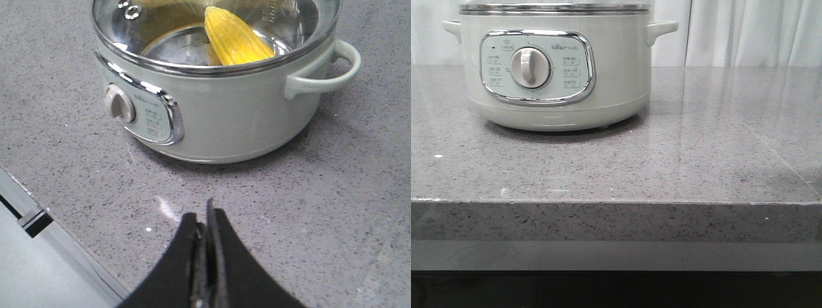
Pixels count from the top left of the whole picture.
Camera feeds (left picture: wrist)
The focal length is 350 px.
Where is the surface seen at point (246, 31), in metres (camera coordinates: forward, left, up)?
(0.375, -0.044, 0.133)

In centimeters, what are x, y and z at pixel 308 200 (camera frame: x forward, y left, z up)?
(34.9, -10.3, -4.7)

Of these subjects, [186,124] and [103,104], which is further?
[103,104]

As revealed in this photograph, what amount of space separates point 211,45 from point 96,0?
0.454 feet

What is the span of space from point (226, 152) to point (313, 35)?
0.425 feet

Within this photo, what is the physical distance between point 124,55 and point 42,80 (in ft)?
0.818

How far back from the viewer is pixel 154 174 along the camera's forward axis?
0.375m

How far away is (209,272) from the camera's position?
0.327 feet

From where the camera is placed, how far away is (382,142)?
39.3cm

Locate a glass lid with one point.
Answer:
(215, 18)

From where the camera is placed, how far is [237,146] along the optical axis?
13.01 inches

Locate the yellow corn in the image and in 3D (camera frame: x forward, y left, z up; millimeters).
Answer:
[234,38], at (368, -32, 124)

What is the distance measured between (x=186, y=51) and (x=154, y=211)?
0.717ft

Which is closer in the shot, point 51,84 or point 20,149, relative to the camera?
point 20,149

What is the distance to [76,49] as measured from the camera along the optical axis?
0.525 m

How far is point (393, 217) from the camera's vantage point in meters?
0.336

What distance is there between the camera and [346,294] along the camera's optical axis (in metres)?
0.294

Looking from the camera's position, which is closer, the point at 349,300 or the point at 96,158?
the point at 349,300

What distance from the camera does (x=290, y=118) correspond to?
0.330 metres
